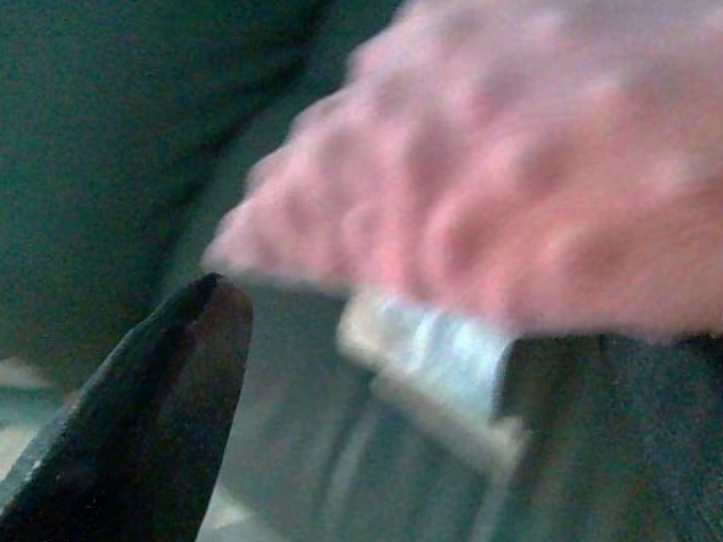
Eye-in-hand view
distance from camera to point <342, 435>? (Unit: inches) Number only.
8.0
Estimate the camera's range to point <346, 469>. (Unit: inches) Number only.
7.9
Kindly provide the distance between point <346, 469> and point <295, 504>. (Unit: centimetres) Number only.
3.3
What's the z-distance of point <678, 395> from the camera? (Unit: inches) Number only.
2.9
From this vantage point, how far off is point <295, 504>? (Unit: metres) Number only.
0.216
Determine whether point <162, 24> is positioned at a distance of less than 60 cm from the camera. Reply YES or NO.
YES.
